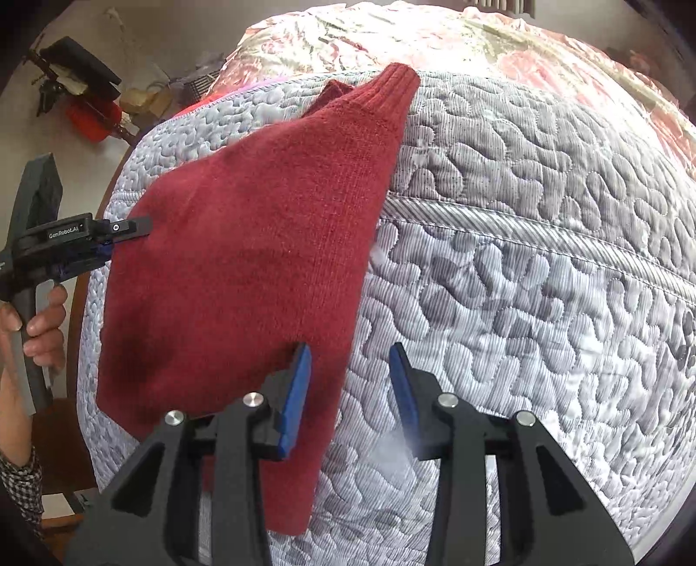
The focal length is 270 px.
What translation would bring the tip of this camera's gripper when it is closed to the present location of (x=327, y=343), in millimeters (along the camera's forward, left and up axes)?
(3, 11, 7)

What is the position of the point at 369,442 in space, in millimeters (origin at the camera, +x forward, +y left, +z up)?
(150, -14, -102)

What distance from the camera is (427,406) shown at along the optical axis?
7.9 cm

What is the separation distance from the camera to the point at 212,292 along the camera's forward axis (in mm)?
131

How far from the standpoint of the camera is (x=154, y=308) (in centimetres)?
13.3

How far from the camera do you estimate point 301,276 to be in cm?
13.0

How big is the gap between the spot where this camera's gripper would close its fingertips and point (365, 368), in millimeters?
35

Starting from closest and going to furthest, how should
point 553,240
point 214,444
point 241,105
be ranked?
point 214,444 → point 553,240 → point 241,105

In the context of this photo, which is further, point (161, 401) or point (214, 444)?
point (161, 401)

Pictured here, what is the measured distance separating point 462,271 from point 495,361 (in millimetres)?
58

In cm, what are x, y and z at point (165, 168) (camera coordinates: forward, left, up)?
(22.9, 20.7, 13.3)

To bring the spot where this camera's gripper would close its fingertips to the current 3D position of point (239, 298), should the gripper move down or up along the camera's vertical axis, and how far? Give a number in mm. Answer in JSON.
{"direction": "up", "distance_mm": 30}

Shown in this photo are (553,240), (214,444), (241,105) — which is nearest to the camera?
(214,444)

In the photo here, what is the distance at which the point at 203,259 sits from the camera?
134 mm

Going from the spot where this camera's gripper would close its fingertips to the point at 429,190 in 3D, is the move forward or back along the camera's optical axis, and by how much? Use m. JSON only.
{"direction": "forward", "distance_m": 0.028}

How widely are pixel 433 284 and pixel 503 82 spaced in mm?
169

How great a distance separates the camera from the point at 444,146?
0.154 m

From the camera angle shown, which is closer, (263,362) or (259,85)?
(263,362)

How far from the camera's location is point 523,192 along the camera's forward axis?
131mm

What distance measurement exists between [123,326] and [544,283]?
269 millimetres

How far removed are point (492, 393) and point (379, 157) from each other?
15.4 cm

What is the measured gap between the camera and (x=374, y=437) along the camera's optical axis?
15.0cm

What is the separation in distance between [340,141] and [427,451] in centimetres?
15.1

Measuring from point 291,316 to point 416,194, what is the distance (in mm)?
107

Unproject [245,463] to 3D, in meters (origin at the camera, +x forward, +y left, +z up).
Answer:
(0.053, 0.026, -0.045)

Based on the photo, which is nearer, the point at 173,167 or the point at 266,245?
the point at 266,245

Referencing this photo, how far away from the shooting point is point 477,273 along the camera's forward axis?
14.5 centimetres
